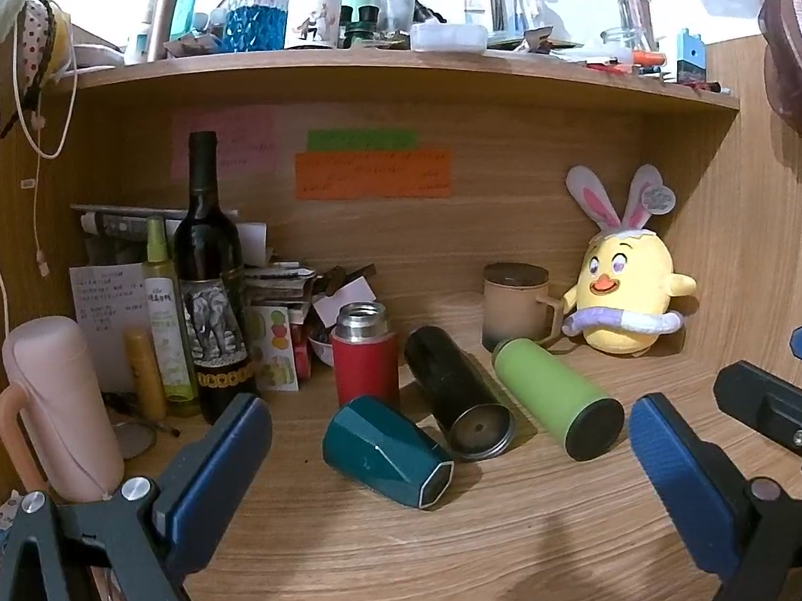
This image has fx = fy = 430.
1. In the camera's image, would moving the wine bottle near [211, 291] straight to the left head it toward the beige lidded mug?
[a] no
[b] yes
a
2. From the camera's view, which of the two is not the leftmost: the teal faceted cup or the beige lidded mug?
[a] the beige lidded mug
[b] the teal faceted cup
a
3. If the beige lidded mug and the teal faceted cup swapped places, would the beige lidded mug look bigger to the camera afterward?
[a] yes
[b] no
a
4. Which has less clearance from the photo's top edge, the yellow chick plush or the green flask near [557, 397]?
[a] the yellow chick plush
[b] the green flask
a
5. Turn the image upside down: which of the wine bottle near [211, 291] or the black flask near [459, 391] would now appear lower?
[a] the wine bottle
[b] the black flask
a
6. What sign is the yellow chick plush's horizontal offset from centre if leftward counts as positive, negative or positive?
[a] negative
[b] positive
a
